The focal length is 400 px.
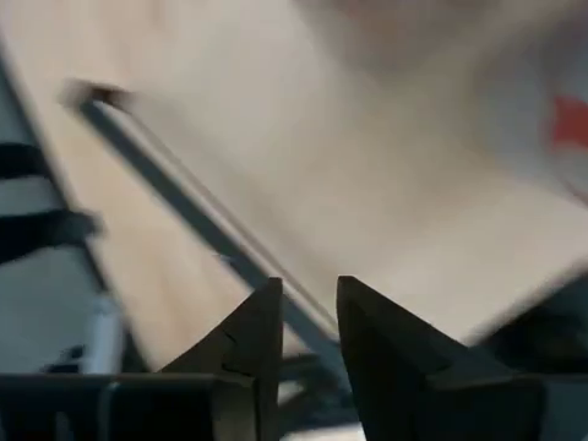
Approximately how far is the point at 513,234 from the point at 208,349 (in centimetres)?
15.0

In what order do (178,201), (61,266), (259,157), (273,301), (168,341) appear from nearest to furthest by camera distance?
(273,301)
(178,201)
(259,157)
(168,341)
(61,266)

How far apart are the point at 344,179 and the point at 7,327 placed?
1.637m

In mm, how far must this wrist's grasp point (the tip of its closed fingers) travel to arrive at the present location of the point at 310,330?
58

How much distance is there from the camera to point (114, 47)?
329mm

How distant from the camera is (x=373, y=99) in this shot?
16.6 cm

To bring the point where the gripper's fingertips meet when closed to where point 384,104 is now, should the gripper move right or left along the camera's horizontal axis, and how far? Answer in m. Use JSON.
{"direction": "right", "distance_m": 0.032}

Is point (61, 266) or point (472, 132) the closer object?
point (472, 132)

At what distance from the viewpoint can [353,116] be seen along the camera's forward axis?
6.66 inches

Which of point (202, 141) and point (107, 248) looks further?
point (107, 248)

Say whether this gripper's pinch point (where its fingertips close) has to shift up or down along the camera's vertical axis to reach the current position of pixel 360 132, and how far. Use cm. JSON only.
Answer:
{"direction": "up", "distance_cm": 5.7}

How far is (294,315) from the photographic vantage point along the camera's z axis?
16.2 cm

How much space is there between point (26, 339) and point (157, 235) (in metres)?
1.353

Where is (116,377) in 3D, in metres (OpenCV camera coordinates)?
(-0.016, 0.014, 0.035)

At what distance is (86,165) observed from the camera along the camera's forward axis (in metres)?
0.364

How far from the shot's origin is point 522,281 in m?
0.175

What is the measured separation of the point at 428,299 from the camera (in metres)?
0.186

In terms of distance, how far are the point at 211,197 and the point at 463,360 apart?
0.484 ft

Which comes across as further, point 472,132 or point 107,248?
point 107,248

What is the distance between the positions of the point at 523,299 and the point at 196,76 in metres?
0.177

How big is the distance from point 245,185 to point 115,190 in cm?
23.1

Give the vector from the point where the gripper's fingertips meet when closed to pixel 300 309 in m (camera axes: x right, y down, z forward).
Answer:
(-0.003, 0.017, 0.053)

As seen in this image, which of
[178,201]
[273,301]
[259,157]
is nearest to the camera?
[273,301]

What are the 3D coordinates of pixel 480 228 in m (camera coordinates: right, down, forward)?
(0.079, 0.003, 0.172)

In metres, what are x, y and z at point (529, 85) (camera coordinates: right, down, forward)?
(0.089, -0.051, 0.154)

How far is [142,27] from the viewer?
0.320 metres

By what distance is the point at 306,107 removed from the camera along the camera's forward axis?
171 millimetres
